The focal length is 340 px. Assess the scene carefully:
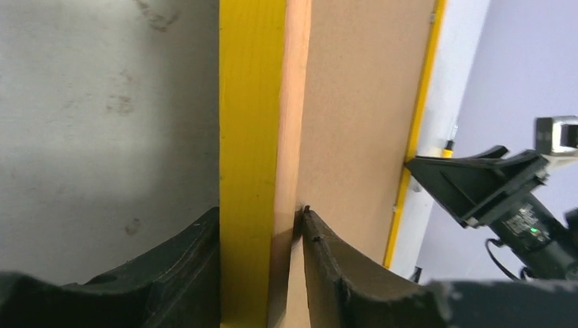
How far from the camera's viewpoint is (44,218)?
0.327 feet

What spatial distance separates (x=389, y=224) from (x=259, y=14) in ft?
1.220

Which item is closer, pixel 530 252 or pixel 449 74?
pixel 530 252

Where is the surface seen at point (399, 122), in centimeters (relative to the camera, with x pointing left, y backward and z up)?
(-11.1, -34.9, 4.1)

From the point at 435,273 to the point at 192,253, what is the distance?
846mm

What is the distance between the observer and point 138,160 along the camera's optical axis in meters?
0.122

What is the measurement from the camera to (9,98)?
0.086 meters

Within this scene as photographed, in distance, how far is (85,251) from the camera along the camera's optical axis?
0.371ft

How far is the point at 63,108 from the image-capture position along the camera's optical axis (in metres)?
0.097

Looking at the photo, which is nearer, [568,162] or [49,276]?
[49,276]

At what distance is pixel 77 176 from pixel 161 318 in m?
0.066

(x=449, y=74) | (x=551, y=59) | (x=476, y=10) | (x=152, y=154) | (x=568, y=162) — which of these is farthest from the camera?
(x=551, y=59)

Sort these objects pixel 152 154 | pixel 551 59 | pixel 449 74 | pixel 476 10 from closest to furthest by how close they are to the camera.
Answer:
pixel 152 154 < pixel 449 74 < pixel 476 10 < pixel 551 59

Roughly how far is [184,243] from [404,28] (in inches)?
10.77

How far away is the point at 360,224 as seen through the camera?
0.299m

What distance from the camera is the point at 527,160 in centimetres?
34.7

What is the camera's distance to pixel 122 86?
4.38 inches

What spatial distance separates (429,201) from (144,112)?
686 mm

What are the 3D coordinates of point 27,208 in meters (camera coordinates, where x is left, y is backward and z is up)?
(0.076, -0.095, -0.013)

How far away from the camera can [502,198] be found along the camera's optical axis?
0.356 meters

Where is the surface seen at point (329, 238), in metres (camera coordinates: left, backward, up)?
(-0.012, -0.105, -0.023)

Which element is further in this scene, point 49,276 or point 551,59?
point 551,59

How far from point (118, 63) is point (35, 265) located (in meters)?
0.068
